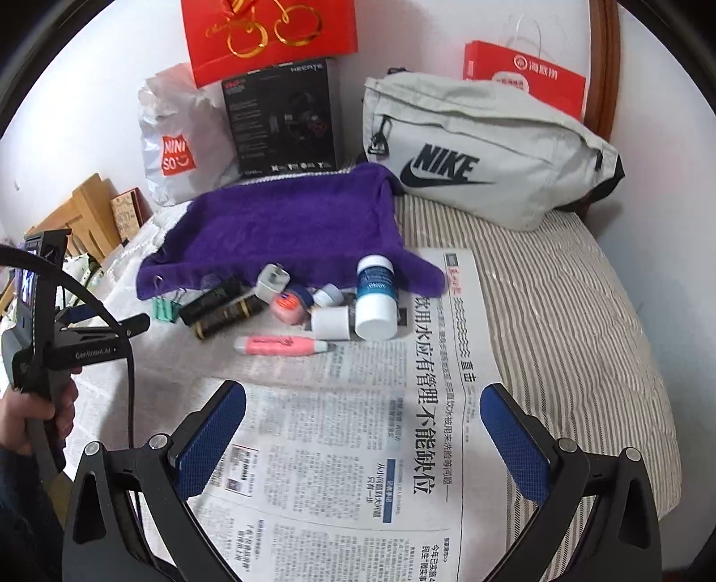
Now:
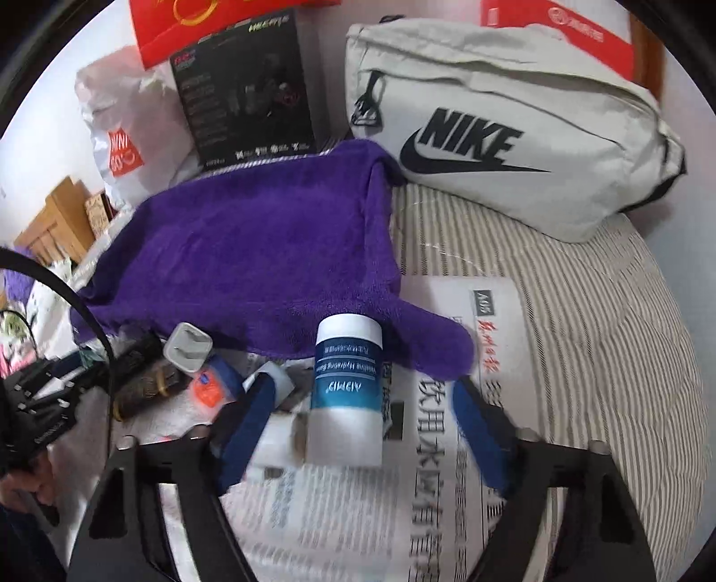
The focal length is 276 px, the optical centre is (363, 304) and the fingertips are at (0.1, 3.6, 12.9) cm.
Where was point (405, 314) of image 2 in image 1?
[406, 257]
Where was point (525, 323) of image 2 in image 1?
[477, 270]
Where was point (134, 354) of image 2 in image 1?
[218, 292]
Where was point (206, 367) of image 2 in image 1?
[285, 290]
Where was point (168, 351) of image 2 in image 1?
[260, 280]
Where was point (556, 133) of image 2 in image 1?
[503, 157]
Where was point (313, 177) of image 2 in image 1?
[340, 188]
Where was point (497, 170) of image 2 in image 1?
[463, 184]
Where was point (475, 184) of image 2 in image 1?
[450, 194]
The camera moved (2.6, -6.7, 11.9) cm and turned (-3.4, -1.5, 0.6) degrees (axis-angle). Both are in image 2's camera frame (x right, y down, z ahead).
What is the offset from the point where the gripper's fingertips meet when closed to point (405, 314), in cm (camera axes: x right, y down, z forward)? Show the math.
Match in image 1: (406, 257)
Lens distortion: small
Corrected for the turn = (406, 257) rotated by (3.4, 1.5, -0.6) degrees = (413, 239)
Parallax in y = 239 - 314 = -75 px
Pixels from centre = 239 - 304 = -65 px
Depth = (focal length × move down - pixels from centre × move ahead) / parallax = (276 × (-6.7) - (-65) × 11.9) / (-75) = (-1849.2 - (-773.5)) / (-75) = -1075.7 / (-75) = 14.3 cm
Right of the camera = (x - centre x) × depth / focal length = (405 - 363) × 14.3 / 276 = 2.2 cm
Down from the camera = (y - centre y) × depth / focal length = (314 - 304) × 14.3 / 276 = 0.5 cm
Offset = (right, down, depth) - fingertips = (2.2, 0.5, 14.3) - (0.1, 3.6, 12.9) = (2.1, -3.1, 1.4) cm
Between the fingers? no
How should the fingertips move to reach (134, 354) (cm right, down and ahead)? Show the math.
Match in image 1: (218, 292)
Lens distortion: too large to triangulate
Depth by eye ≈ 15.5 cm
Right of the camera ≈ -17.7 cm
Down from the camera ≈ 3.9 cm
Offset = (right, down, depth) - fingertips = (-17.7, 3.9, 15.5) - (0.1, 3.6, 12.9) = (-17.8, 0.3, 2.6) cm
Between the fingers? no
